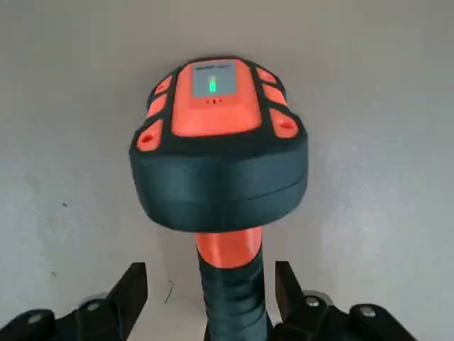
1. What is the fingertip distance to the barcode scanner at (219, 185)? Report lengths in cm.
8.1
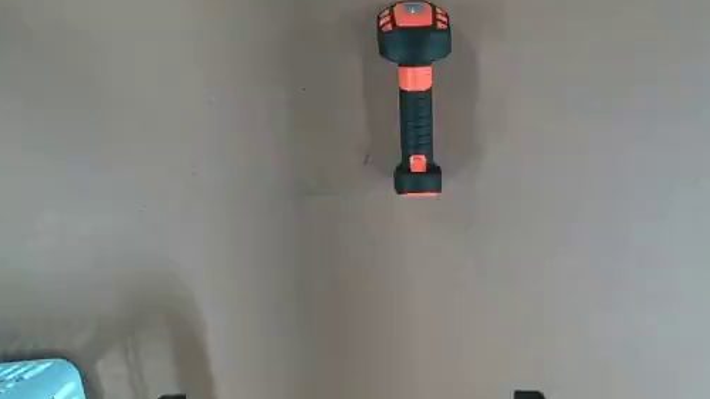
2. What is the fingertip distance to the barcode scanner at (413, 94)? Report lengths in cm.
40.1
